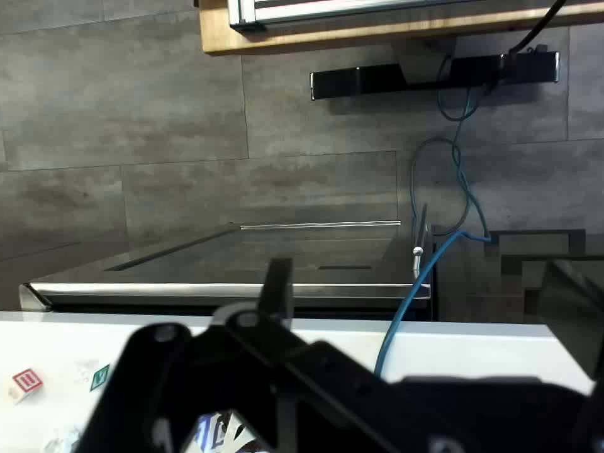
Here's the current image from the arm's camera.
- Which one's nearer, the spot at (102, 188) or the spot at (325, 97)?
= spot at (325, 97)
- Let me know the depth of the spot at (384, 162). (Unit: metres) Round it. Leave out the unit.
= 1.3
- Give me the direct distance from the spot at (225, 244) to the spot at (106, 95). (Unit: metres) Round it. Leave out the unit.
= 0.8
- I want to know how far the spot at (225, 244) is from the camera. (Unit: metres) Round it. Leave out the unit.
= 1.1
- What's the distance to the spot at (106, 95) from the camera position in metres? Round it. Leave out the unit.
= 1.6
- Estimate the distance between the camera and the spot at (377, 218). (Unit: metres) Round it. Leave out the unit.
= 1.4
